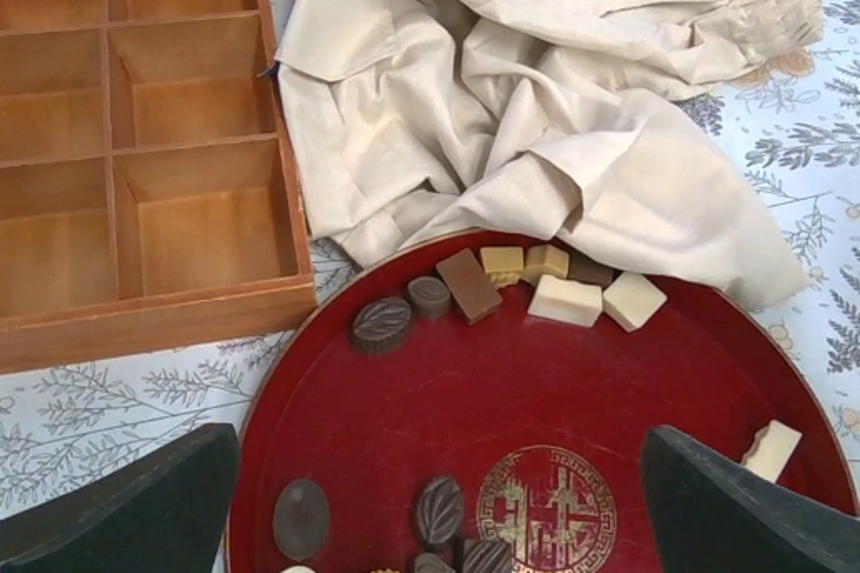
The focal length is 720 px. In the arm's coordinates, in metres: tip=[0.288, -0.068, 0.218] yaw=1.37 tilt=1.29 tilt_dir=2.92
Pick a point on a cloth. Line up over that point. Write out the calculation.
Cloth: at (492, 59)
Where the gripper would land: (402, 562)
Error right in the image: about 0.040 m
Error up in the image: about 0.266 m
Image right, in the arm's axes = (cos(yaw), sin(yaw)) = (cos(1.37), sin(1.37)) = (0.199, 0.980)
Image up, in the arm's axes = (-sin(yaw), cos(yaw)) = (-0.980, 0.199)
Move = error right * image right + error up * image up = 0.040 * (0.199, 0.980) + 0.266 * (-0.980, 0.199) = (-0.253, 0.092) m
Goal = tip + move = (0.288, -0.068) + (-0.253, 0.092) = (0.035, 0.024) m
Length of the move = sqrt((-0.253)^2 + 0.092^2) = 0.269 m
Lined up already (within 0.02 m)? 0.269 >= 0.02, so no
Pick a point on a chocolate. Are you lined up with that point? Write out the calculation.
Chocolate: at (302, 505)
Where the gripper would land: (402, 562)
Error right in the image: about -0.046 m
Error up in the image: about 0.021 m
Image right, in the arm's axes = (cos(yaw), sin(yaw)) = (cos(1.37), sin(1.37)) = (0.199, 0.980)
Image up, in the arm's axes = (-sin(yaw), cos(yaw)) = (-0.980, 0.199)
Move = error right * image right + error up * image up = -0.046 * (0.199, 0.980) + 0.021 * (-0.980, 0.199) = (-0.030, -0.041) m
Goal = tip + move = (0.288, -0.068) + (-0.030, -0.041) = (0.258, -0.109) m
Length of the move = sqrt((-0.030)^2 + (-0.041)^2) = 0.051 m
Lined up (within 0.02 m)? 0.051 >= 0.02, so no
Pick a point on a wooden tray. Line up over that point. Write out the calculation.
Wooden tray: at (522, 397)
Where the gripper would land: (402, 562)
Error right in the image: about 0.060 m
Error up in the image: about 0.084 m
Image right, in the arm's axes = (cos(yaw), sin(yaw)) = (cos(1.37), sin(1.37)) = (0.199, 0.980)
Image up, in the arm's axes = (-sin(yaw), cos(yaw)) = (-0.980, 0.199)
Move = error right * image right + error up * image up = 0.060 * (0.199, 0.980) + 0.084 * (-0.980, 0.199) = (-0.070, 0.076) m
Goal = tip + move = (0.288, -0.068) + (-0.070, 0.076) = (0.218, 0.008) m
Length of the move = sqrt((-0.070)^2 + 0.076^2) = 0.103 m
Lined up already (within 0.02 m)? 0.103 >= 0.02, so no
